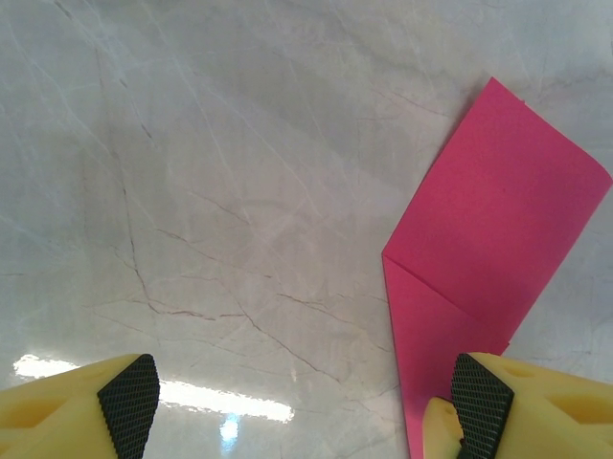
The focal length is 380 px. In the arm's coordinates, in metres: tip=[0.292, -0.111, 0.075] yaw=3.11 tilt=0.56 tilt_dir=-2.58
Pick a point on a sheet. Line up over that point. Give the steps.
Sheet: pixel (488, 220)
Going straight down, the gripper lands at: (232, 302)
Offset right in the image ≈ 0.137 m
Offset up in the image ≈ 0.024 m
Image right, in the arm's axes = (cos(yaw), sin(yaw)) = (cos(3.11), sin(3.11)) = (-1.000, 0.032)
Image up, in the arm's axes = (-sin(yaw), cos(yaw)) = (-0.032, -1.000)
Move = offset right × image right + offset up × image up = 0.137 × (-1.000, 0.032) + 0.024 × (-0.032, -1.000) = (-0.138, -0.020) m
New position = tip + move = (0.292, -0.111) + (-0.138, -0.020) = (0.154, -0.131) m
Distance to move = √((-0.138)² + (-0.020)²) = 0.139 m
Lined up to begin with (within 0.02 m)? 0.139 ≥ 0.02, so no
